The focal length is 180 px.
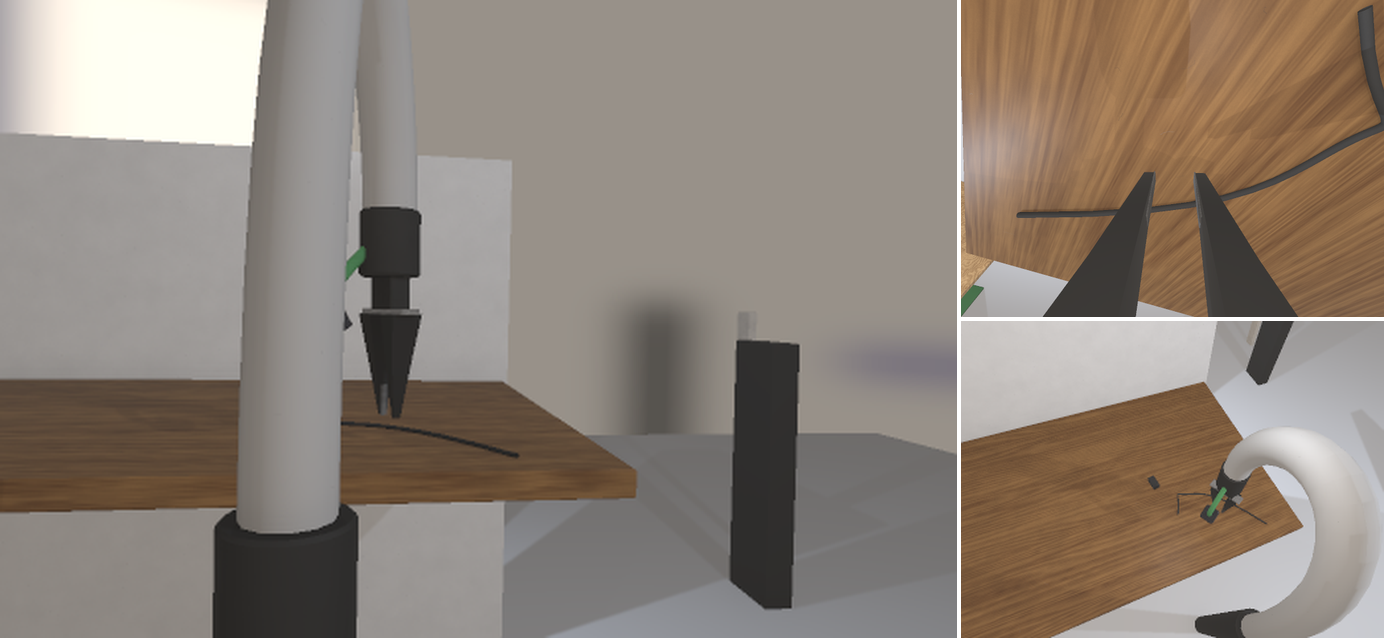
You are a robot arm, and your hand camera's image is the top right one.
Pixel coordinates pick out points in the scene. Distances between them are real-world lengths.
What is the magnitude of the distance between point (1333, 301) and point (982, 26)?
1.501ft

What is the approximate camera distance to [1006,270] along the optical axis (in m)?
2.032

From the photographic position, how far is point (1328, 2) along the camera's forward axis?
0.094 metres

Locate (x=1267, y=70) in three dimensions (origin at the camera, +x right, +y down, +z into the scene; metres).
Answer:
(0.057, -0.053, 0.111)

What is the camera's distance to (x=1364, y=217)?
0.173 metres

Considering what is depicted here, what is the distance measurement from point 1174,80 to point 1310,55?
0.260 feet

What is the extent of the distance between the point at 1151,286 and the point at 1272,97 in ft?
0.876

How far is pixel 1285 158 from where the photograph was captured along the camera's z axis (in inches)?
5.61

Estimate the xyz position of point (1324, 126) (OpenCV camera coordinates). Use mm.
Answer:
(106, -22, 128)

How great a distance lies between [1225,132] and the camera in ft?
0.436

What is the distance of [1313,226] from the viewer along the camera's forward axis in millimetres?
181

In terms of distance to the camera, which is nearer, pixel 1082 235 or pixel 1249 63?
pixel 1249 63

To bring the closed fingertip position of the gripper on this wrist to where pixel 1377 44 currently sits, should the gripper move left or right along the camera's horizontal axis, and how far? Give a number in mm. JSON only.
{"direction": "right", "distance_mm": 113}

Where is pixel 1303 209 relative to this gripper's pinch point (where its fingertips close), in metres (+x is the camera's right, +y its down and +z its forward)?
(0.119, 0.035, 0.051)

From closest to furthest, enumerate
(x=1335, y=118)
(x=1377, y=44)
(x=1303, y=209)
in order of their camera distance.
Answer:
(x=1377, y=44) → (x=1335, y=118) → (x=1303, y=209)

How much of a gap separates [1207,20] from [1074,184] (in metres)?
0.156

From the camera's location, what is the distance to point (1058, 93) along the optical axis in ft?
0.400

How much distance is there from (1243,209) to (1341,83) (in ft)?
0.385

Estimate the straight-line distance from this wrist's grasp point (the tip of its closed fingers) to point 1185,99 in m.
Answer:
0.051

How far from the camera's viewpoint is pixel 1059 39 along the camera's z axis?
0.106m

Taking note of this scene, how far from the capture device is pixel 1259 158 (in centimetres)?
14.3

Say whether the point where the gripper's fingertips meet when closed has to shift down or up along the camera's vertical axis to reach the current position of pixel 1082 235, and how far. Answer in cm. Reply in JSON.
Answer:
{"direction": "down", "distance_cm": 7.1}

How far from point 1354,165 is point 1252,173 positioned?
3.04 inches

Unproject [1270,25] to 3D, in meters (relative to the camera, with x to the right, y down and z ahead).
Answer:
(0.053, -0.072, 0.100)

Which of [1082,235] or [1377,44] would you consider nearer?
[1377,44]

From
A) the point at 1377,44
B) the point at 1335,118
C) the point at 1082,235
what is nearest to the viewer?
the point at 1377,44

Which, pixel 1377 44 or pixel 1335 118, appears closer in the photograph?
pixel 1377 44
